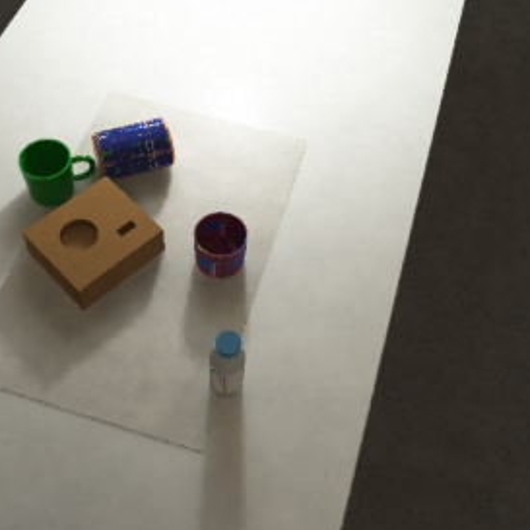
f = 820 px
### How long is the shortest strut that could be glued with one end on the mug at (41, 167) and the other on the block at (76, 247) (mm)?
31

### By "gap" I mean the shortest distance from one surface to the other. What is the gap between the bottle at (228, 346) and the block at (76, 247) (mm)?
184

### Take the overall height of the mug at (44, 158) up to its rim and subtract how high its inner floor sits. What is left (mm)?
68

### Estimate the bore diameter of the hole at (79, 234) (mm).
53

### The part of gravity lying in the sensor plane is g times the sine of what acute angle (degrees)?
32

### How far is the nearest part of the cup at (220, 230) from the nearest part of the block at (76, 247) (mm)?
42

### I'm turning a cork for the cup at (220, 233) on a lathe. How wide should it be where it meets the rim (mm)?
70

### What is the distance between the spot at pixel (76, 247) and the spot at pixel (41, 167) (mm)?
167

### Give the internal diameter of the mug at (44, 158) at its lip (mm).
68

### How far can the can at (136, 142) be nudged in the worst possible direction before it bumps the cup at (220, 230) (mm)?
126

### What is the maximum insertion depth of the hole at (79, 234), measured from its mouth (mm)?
17

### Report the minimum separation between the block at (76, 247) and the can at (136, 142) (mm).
10

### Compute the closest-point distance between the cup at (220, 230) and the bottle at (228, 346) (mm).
130

